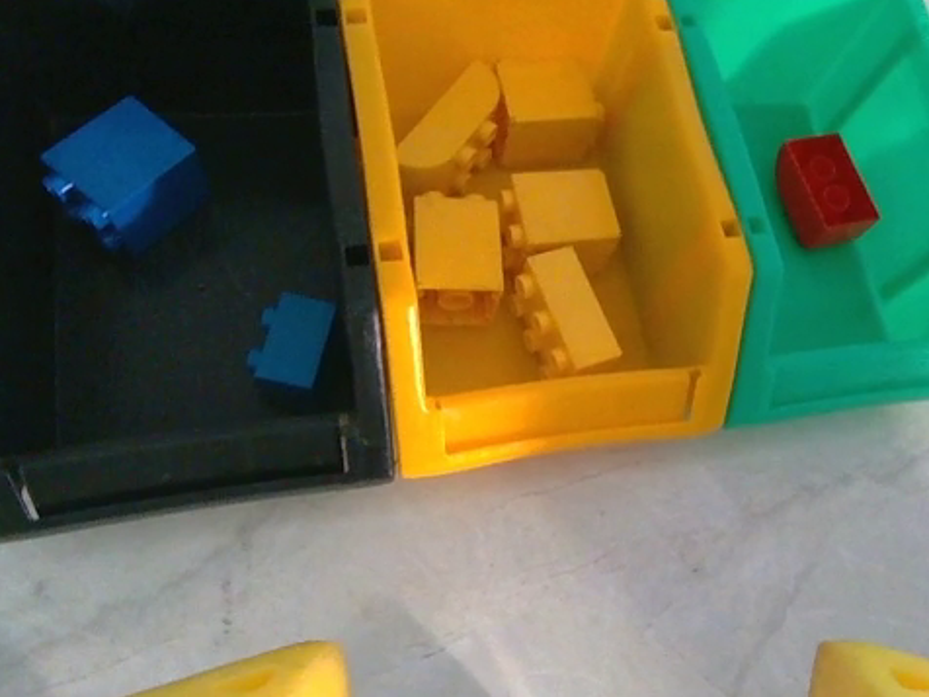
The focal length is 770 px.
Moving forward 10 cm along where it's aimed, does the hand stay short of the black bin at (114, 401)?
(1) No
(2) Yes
2
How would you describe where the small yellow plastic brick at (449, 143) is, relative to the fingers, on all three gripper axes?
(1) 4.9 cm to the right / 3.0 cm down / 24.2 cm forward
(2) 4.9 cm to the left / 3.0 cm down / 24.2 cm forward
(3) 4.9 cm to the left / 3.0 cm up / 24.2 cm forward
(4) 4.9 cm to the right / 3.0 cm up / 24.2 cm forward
3
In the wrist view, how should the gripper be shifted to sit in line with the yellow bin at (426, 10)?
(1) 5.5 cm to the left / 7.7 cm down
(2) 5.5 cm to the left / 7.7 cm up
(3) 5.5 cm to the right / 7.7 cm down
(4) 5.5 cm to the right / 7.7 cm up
2
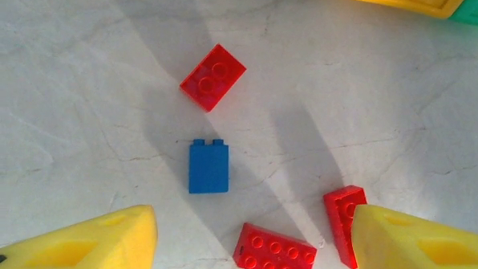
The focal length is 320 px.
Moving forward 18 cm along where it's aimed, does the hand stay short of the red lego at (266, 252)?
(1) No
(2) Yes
1
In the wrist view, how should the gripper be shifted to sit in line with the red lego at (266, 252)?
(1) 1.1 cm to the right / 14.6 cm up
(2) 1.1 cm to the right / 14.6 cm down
2
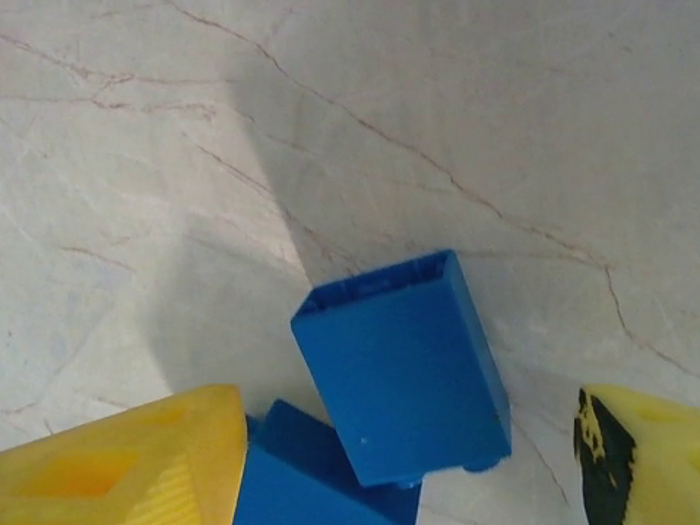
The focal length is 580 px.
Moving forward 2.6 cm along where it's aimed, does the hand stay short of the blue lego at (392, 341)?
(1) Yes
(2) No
2
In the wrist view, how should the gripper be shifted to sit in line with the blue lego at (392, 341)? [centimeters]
0.3 cm to the left / 0.3 cm up
